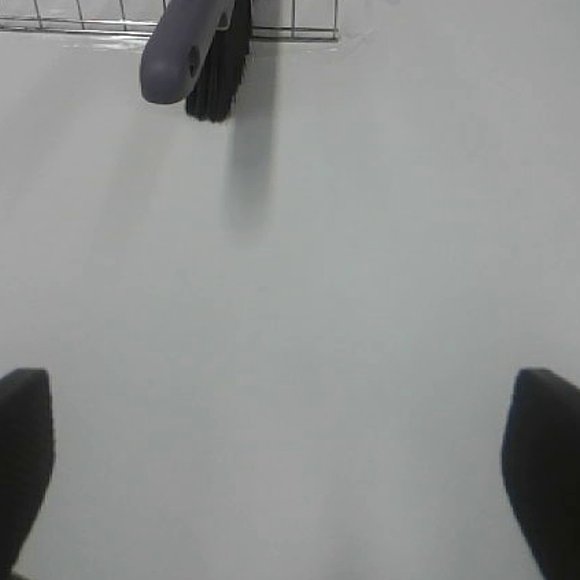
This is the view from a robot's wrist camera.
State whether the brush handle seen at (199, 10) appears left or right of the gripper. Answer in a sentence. Relative to the gripper, the brush handle seen at (199, 10) is on the left.
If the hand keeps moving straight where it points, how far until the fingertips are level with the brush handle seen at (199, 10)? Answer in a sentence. Along the tool axis, the brush handle seen at (199, 10) sits beyond the tool tip by 0.316m.
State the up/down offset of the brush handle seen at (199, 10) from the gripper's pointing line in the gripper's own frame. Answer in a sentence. In the eye-in-hand camera, the up/down gap between the gripper's aim and the brush handle seen at (199, 10) is 0.055m up.
